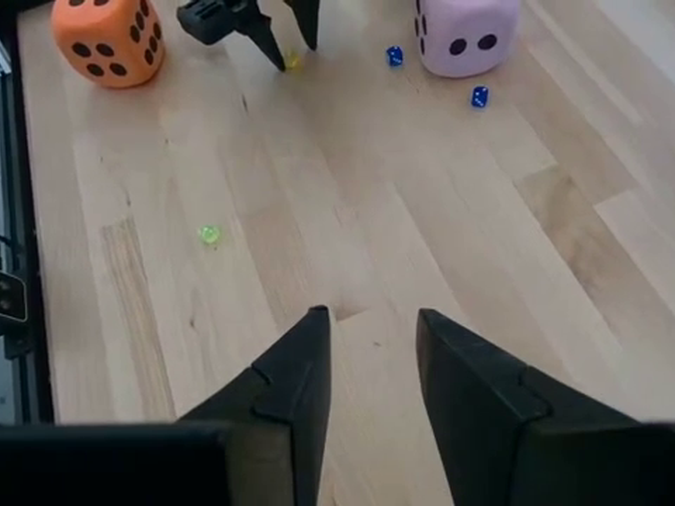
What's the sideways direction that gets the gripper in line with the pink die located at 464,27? right
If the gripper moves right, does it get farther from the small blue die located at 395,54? no
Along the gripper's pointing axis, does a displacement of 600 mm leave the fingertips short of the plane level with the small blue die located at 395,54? no
